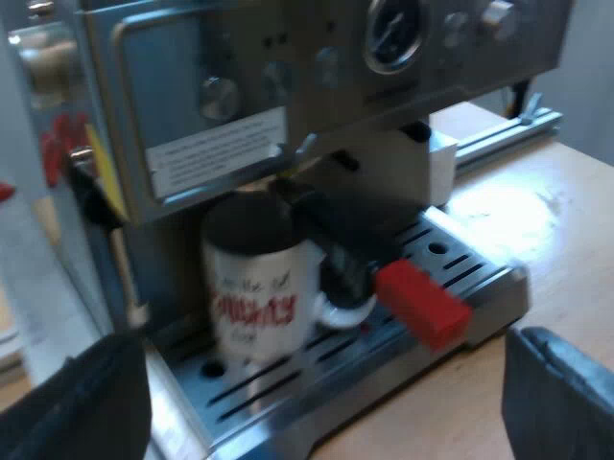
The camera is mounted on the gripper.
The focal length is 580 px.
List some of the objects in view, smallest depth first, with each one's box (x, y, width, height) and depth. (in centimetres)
1. silver espresso machine: [2, 0, 571, 460], 24.0 cm
2. black portafilter: [270, 178, 202, 172], 28.5 cm
3. white mug: [202, 240, 174, 121], 39.2 cm

